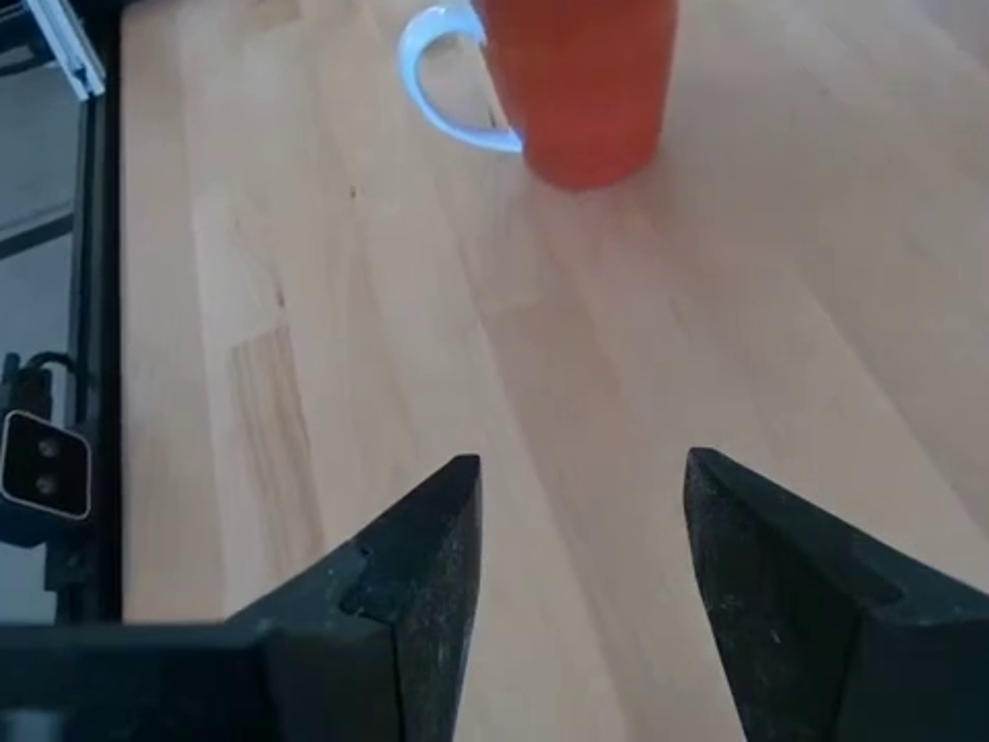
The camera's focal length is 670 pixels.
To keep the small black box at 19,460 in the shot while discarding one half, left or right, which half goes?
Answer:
right
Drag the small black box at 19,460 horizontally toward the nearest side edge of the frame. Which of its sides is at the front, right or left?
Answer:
left
